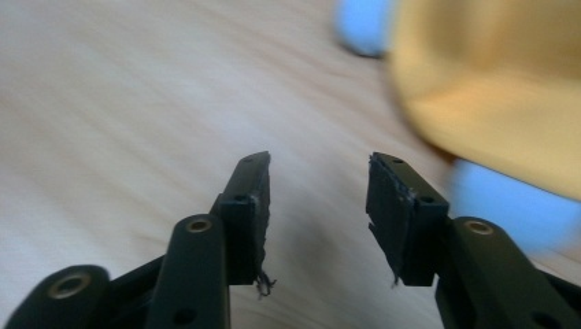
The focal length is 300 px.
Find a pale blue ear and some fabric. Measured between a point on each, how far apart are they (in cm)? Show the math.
Pale blue ear: pixel (363, 15), depth ≈ 16.5 cm
Fabric: pixel (485, 67), depth ≈ 14.1 cm
Difference in the image plane ≈ 6.4 cm
Depth difference = 16.5 − 14.1 = 2.4 cm
Distance = √(difference in the image plane² + depth difference²) = √(6.4² + 2.4²) = 6.8 cm
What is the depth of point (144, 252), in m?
0.119
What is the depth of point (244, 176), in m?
0.085
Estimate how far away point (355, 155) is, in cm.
14.9
